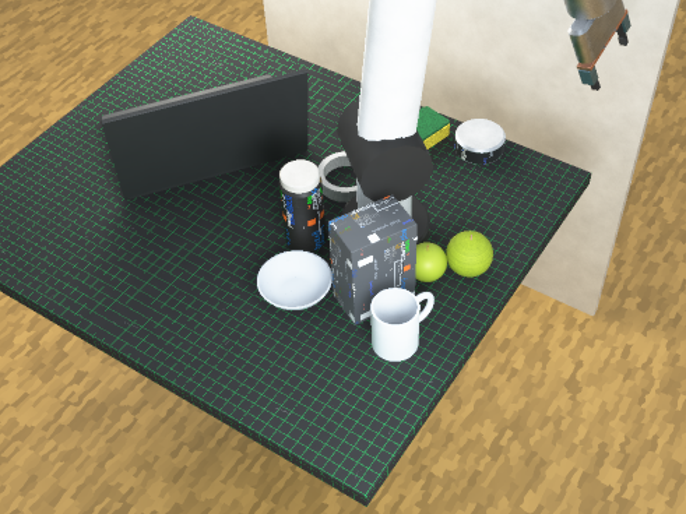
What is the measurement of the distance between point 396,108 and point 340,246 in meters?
0.20

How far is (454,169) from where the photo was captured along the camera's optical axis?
1.61m

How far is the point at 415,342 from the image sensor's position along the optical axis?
1.36 m

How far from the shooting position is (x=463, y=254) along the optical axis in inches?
55.71

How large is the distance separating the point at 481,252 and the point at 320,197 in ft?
0.83

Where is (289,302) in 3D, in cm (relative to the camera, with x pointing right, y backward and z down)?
(-8.0, -143.5, 6.8)

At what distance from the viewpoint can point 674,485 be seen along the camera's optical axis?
1935 millimetres

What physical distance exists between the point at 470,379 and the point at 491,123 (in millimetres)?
698

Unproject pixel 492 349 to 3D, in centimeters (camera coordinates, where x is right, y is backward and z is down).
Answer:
(34.0, -217.0, 21.1)

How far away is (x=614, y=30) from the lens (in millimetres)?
1345

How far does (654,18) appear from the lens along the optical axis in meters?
1.62

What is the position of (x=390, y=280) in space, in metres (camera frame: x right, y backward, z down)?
(0.068, -1.373, 0.033)

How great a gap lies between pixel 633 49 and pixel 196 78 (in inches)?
31.38

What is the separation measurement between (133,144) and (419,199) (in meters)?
0.47

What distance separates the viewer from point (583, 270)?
2.14 meters

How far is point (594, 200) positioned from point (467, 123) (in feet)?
1.55

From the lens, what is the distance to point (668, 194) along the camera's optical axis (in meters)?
2.47

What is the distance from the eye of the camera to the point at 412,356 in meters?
1.37
